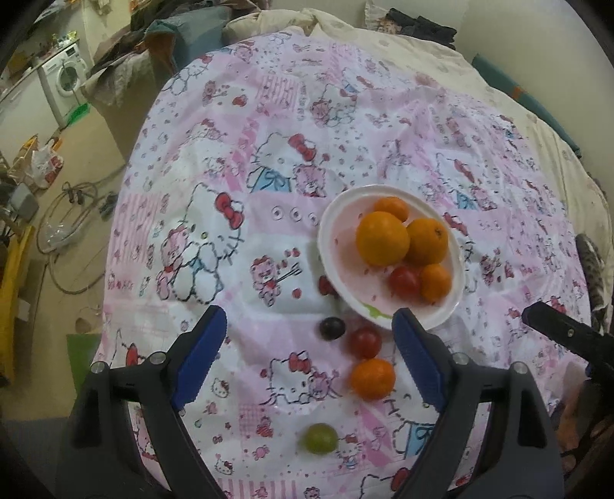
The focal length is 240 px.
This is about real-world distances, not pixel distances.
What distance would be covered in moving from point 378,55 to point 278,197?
29.26 inches

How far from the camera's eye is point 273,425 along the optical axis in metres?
0.166

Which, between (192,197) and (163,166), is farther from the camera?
(163,166)

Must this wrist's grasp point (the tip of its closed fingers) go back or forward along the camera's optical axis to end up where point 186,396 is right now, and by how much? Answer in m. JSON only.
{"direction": "back", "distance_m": 0.070}

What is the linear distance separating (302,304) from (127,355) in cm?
20.0

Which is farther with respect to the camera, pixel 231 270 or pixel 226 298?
pixel 231 270

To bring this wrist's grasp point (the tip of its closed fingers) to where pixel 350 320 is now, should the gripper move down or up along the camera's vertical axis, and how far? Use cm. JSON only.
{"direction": "down", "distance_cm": 4.2}

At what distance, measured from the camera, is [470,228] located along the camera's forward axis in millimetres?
308

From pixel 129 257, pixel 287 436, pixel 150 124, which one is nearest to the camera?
pixel 287 436

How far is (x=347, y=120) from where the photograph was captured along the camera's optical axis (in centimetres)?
38.7

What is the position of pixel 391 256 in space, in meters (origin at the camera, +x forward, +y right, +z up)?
(0.242, 0.088, -0.012)

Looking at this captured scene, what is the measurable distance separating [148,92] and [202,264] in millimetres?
596

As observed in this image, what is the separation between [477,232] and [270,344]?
33.9 centimetres

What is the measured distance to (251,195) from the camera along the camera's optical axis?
10.95 inches

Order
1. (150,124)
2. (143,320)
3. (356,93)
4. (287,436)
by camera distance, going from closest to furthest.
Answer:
1. (287,436)
2. (143,320)
3. (150,124)
4. (356,93)

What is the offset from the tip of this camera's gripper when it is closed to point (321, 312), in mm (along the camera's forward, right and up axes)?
(100, 14, -32)

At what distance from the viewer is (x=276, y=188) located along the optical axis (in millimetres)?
288

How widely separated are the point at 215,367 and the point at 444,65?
136.2 centimetres

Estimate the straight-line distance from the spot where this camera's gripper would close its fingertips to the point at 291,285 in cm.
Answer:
10.5

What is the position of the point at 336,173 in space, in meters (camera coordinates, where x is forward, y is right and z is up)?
(0.314, 0.038, 0.100)

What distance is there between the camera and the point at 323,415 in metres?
0.183

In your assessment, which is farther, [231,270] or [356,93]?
[356,93]

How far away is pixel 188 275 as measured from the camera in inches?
8.03

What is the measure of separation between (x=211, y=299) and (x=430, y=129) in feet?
1.735

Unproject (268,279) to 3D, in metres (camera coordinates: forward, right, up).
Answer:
(0.234, -0.040, -0.034)

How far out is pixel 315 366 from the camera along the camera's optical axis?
20.7cm

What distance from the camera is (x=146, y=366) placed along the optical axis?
0.061 metres
